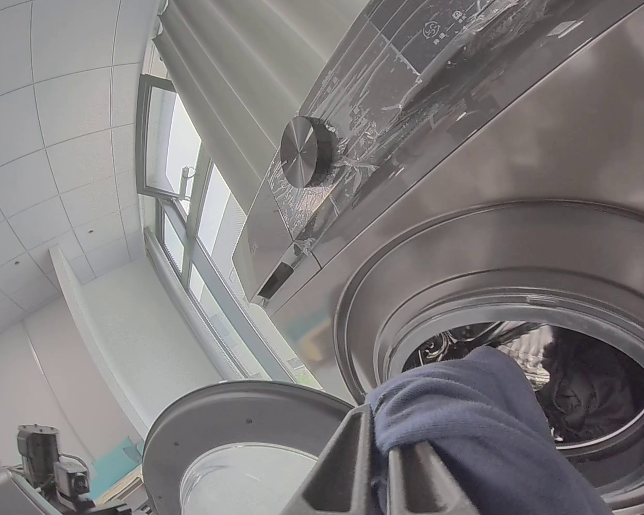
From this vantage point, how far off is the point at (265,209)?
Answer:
0.310 metres.
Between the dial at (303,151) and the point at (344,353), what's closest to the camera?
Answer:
The dial at (303,151).
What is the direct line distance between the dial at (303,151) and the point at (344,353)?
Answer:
0.250 metres.
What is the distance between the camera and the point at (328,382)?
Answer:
0.402 metres.
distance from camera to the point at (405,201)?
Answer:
0.181 metres.
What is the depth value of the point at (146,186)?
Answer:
2.682 metres.
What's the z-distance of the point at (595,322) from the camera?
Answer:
0.113 metres.
